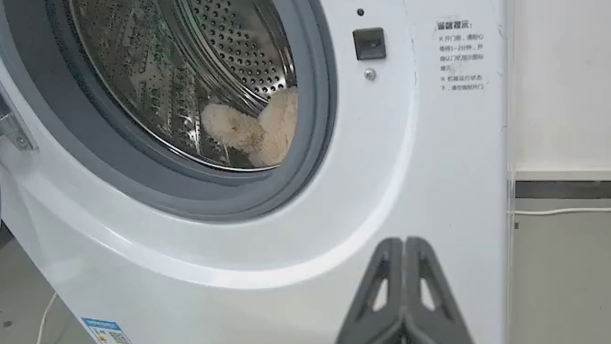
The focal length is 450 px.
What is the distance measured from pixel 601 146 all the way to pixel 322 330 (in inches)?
25.74

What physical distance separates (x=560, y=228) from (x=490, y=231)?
1.834 ft

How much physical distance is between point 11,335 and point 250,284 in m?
0.710

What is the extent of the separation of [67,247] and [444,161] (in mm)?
492

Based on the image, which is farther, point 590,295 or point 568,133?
point 568,133

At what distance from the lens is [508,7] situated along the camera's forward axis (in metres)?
0.273

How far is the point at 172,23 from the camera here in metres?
0.607

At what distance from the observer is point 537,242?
30.67 inches

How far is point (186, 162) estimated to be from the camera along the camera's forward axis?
588 mm

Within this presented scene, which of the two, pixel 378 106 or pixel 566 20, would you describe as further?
pixel 566 20

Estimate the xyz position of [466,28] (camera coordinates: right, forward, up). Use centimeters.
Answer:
(10.2, 28.5, 9.2)

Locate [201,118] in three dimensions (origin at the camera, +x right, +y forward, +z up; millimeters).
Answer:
(-122, 583, 63)

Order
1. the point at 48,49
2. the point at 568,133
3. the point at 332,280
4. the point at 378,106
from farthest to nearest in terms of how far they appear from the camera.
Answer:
1. the point at 568,133
2. the point at 48,49
3. the point at 332,280
4. the point at 378,106

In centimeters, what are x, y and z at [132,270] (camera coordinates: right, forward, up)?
(-20.7, 58.0, -12.1)

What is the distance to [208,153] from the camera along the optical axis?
1.947 feet

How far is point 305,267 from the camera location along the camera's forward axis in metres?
0.474

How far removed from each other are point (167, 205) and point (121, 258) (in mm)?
113

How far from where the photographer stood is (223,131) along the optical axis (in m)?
0.560

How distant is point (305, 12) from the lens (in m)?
0.345

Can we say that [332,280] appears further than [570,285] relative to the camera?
No

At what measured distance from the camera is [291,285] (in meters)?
0.480

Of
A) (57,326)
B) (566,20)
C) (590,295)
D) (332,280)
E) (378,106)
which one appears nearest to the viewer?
(378,106)

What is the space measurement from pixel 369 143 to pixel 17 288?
3.462ft
